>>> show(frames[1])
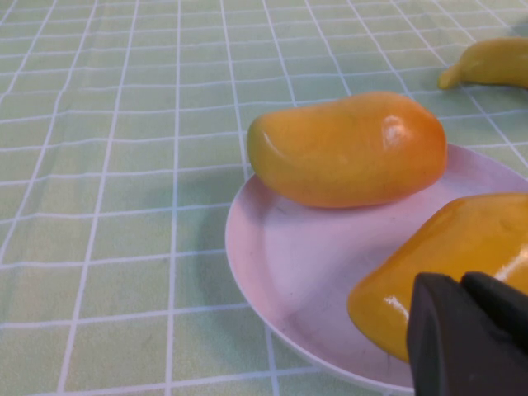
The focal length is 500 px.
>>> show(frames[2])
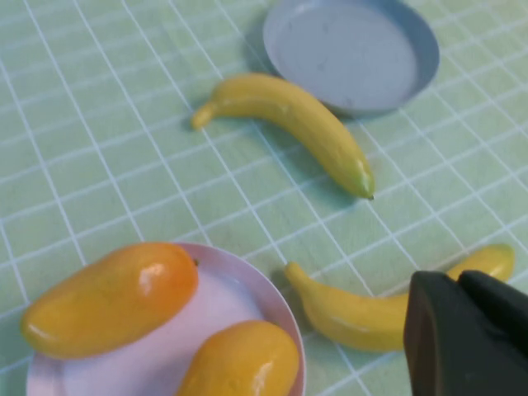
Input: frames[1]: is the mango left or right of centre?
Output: right
